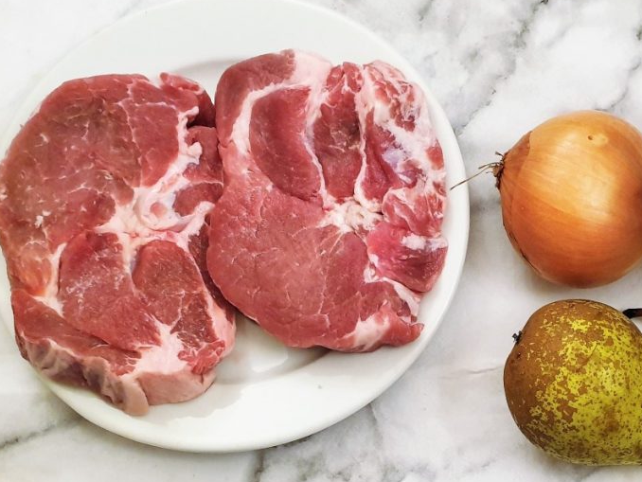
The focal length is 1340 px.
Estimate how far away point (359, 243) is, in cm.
50.8
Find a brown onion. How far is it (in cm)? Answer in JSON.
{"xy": [587, 200], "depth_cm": 49.1}
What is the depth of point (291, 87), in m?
0.505
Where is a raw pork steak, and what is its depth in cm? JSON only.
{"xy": [325, 201], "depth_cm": 51.1}
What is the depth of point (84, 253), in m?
0.498
